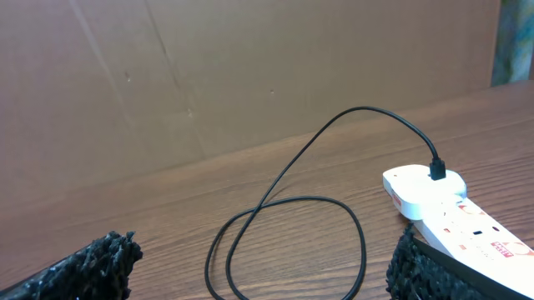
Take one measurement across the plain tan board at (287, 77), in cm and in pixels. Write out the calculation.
True size ≈ 67.8 cm
Endpoints: (178, 77), (490, 77)
Size in pixels = 490 − 178 = 312 px
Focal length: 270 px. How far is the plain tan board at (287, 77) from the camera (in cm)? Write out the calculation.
Distance = focal length × true size / size in pixels = 270 × 67.8 / 312 = 58.7 cm
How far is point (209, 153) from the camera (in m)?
0.656
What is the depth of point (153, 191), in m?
0.575
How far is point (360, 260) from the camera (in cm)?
29.4
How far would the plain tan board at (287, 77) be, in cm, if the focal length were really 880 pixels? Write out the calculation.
Distance = focal length × true size / size in pixels = 880 × 67.8 / 312 = 191.2 cm
